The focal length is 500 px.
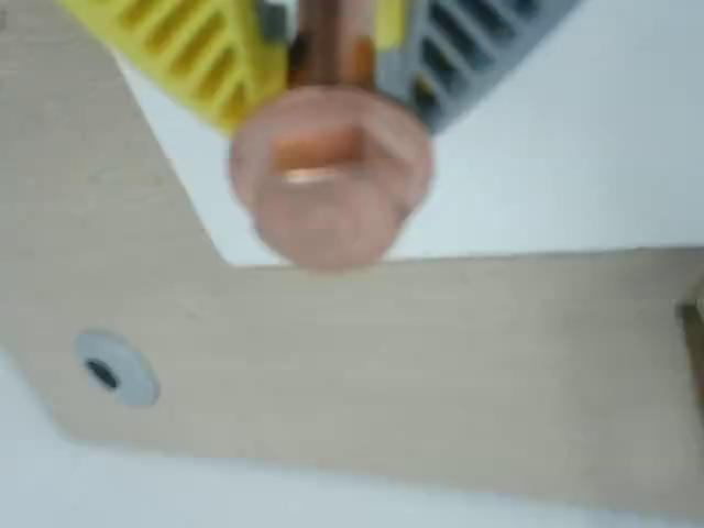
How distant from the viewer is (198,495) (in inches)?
13.03

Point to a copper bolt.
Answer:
(331, 182)

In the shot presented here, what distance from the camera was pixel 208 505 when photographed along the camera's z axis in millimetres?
329

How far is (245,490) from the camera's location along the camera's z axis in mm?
329

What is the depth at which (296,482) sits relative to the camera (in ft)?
1.088
